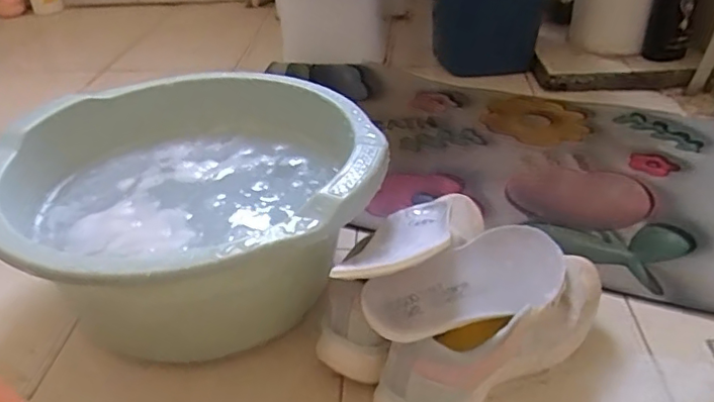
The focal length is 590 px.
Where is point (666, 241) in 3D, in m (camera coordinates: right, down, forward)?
(0.371, 0.048, 0.726)

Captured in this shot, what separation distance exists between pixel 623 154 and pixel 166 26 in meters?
1.410

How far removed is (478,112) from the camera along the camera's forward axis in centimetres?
101.5

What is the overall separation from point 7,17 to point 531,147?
1.580 m

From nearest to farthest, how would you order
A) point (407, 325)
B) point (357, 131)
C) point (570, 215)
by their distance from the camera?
point (407, 325)
point (357, 131)
point (570, 215)

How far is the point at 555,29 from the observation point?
124.7cm

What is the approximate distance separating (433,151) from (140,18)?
49.80 inches

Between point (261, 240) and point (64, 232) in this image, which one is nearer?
point (261, 240)

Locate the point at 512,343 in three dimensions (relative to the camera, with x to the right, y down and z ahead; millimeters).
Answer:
(131, 120, 511)

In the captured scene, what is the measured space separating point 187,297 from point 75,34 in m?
1.526

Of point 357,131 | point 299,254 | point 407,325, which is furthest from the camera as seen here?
point 357,131

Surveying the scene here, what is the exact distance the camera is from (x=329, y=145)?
70.0 cm

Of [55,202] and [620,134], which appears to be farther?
[620,134]

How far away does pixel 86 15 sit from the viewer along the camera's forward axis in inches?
70.21

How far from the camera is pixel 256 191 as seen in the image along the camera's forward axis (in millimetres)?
645

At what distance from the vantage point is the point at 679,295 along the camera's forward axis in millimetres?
651

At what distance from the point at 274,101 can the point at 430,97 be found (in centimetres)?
40.5

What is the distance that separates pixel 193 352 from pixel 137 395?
66 mm

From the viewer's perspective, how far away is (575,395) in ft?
1.827

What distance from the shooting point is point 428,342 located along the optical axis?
0.469m

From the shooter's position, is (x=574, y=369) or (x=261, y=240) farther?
(x=574, y=369)

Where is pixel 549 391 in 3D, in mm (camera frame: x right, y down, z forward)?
(178, 176, 564)

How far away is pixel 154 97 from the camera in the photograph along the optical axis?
0.783m
